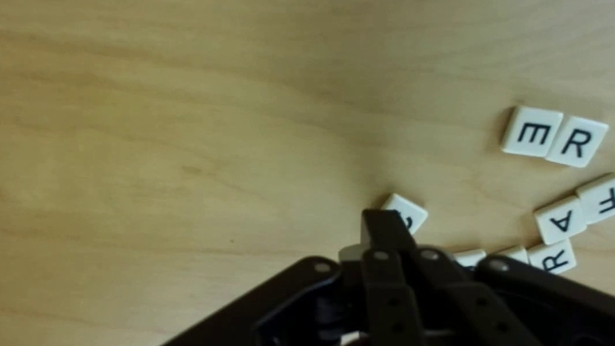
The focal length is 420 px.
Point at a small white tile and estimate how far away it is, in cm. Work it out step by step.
Position in the image: (581, 133)
Endpoints: (565, 164), (588, 119)
Size in the image = √((588 - 565)² + (164 - 119)²) = 51 px
True size ≈ 1.9 cm
Depth = focal length × true size / size in the image = 420 × 1.9 / 51 = 15.6 cm
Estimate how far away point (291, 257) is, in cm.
19.2
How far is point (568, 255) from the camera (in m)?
0.195
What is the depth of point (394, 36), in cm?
14.8
